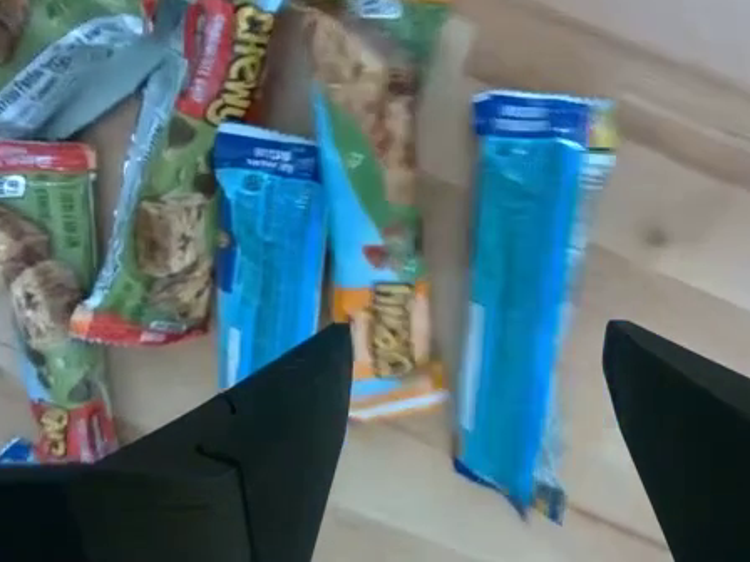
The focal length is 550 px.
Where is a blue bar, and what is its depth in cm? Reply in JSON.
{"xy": [521, 295], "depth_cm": 15.2}
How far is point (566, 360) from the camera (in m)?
0.18
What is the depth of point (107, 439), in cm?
19.2
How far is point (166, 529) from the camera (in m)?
0.04
